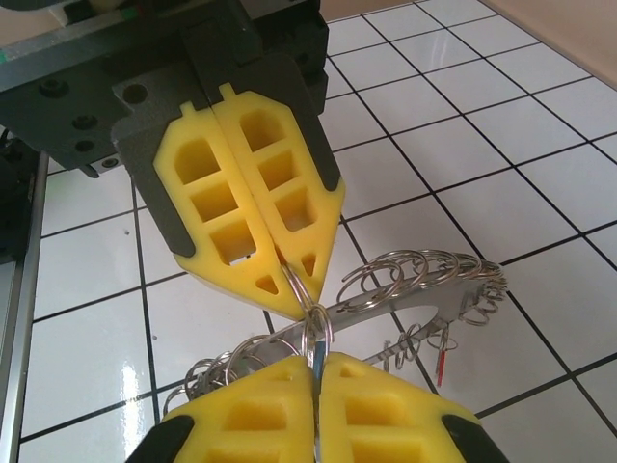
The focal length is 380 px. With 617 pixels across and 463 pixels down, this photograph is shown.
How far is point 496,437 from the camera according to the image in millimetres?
260

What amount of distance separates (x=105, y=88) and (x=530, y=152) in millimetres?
443

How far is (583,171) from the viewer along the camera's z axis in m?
0.401

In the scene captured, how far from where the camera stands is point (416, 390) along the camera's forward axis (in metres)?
0.071

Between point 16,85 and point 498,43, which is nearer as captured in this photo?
point 16,85

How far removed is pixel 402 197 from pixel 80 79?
1.102 ft

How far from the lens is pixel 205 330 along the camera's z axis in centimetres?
32.0

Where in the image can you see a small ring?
[295,285]

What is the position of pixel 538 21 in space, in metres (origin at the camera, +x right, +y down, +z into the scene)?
(0.360, -0.334, 0.589)

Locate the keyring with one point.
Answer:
(424, 296)

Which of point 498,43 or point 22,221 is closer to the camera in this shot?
point 22,221

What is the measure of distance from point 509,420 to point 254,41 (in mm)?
291

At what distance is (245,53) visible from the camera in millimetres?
101

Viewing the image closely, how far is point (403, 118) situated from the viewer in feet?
1.546

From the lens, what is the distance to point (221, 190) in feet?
0.335

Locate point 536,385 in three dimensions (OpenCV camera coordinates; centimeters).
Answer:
(16.9, 11.1, 27.9)

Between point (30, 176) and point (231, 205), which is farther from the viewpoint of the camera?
point (30, 176)

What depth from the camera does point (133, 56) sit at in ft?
0.326

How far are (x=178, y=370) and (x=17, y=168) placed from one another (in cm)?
33.4
